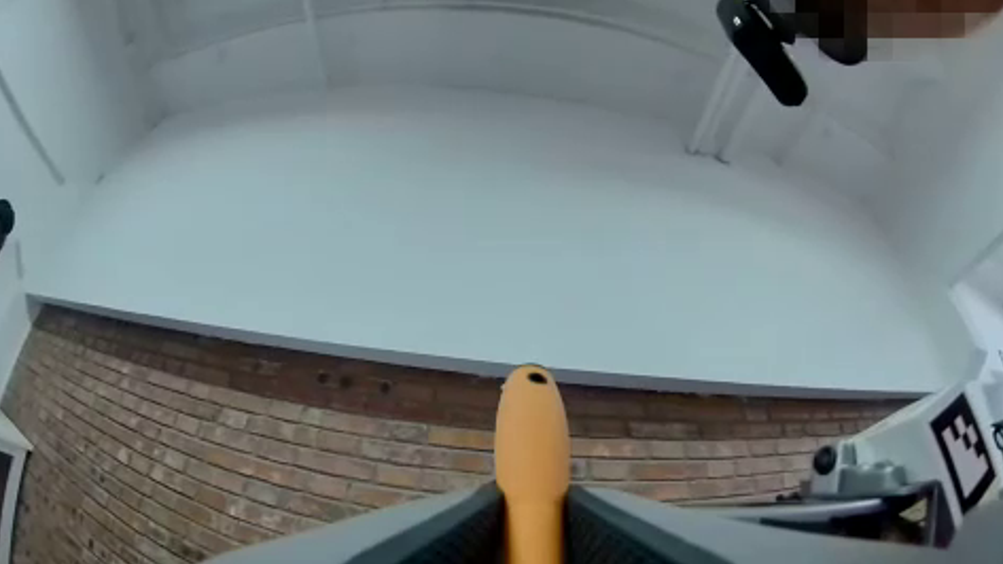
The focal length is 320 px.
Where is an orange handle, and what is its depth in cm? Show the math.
Position in the image: (533, 450)
Edges: (501, 487), (567, 487)
Apparent size = 567 - 501 = 66 px
Actual size ~ 2.3 cm
Depth = focal length * actual size / apparent size = 320 * 2.3 / 66 = 11.2 cm
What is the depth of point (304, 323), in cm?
76.1
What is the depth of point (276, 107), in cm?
136.8
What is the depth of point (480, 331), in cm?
82.3
